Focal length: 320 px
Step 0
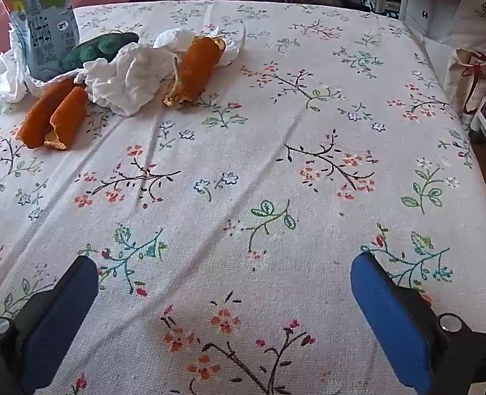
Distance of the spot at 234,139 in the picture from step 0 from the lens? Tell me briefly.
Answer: About 186 mm from the camera.
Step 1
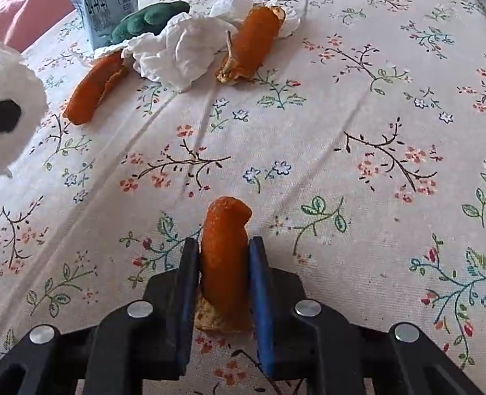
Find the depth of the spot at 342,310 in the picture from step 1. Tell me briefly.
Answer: Somewhere near 112 mm.
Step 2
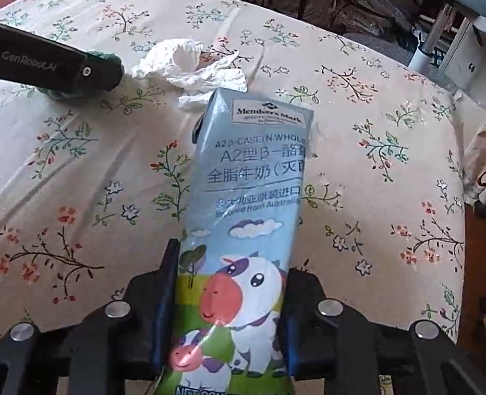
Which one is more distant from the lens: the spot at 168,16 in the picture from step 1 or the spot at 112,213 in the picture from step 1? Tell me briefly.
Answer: the spot at 168,16 in the picture from step 1
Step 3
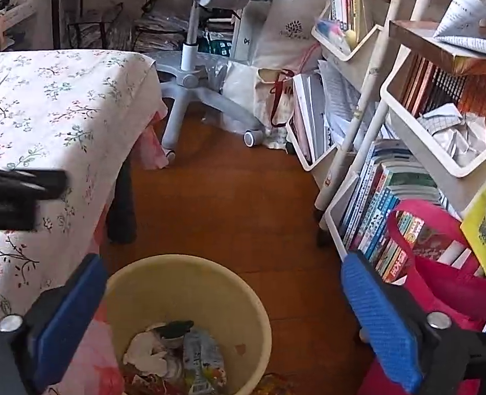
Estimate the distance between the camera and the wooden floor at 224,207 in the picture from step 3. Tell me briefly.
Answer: Estimated at 860 mm.
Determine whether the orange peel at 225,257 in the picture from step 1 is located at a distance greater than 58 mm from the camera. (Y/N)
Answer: Y
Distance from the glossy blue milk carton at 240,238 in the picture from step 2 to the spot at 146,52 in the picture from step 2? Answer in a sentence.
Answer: I get 201 mm.
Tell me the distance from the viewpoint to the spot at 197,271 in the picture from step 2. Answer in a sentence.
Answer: It's roughly 94 mm from the lens.
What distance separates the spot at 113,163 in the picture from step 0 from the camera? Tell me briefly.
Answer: 176 mm, roughly.
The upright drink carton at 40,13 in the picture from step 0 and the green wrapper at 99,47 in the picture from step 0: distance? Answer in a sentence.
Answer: It comes to 71 mm.
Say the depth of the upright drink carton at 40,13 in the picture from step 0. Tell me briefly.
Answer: 196 mm.
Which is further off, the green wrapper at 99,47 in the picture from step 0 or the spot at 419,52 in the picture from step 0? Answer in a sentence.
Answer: The more distant is the spot at 419,52 in the picture from step 0.
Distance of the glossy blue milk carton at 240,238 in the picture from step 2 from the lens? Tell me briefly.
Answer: 97 mm, roughly.
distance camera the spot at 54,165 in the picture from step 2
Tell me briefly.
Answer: Approximately 159 mm.
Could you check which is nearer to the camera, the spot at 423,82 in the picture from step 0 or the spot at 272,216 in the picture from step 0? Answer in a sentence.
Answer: The spot at 272,216 in the picture from step 0 is in front.
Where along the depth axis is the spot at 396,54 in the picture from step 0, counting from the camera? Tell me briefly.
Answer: Estimated at 259 mm.
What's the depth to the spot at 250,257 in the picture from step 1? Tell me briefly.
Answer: About 113 mm from the camera.
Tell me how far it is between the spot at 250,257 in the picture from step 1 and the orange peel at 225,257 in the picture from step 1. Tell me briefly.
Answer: Somewhere around 9 mm.
